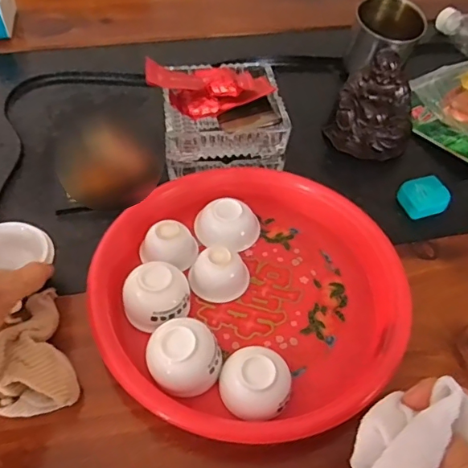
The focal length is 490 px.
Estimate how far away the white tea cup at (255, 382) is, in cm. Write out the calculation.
Edge pixels: (255, 345), (255, 420)
Real size ≈ 5.4 cm
Size in pixels = 420 - 345 = 75 px
Distance = focal length × real size / size in pixels = 490 × 5.4 / 75 = 35.3 cm
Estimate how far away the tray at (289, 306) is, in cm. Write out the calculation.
Edge pixels: (88, 304), (412, 304)
Real size ≈ 27.0 cm
Size in pixels = 412 - 88 = 324 px
Distance = focal length × real size / size in pixels = 490 × 27.0 / 324 = 40.8 cm
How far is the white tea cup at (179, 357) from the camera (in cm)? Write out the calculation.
Edge pixels: (183, 318), (183, 397)
Real size ≈ 5.9 cm
Size in pixels = 397 - 318 = 79 px
Distance = focal length × real size / size in pixels = 490 × 5.9 / 79 = 36.6 cm
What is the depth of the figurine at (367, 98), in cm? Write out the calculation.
Edge pixels: (379, 50), (379, 161)
Real size ≈ 12.4 cm
Size in pixels = 161 - 50 = 111 px
Distance = focal length × real size / size in pixels = 490 × 12.4 / 111 = 54.7 cm
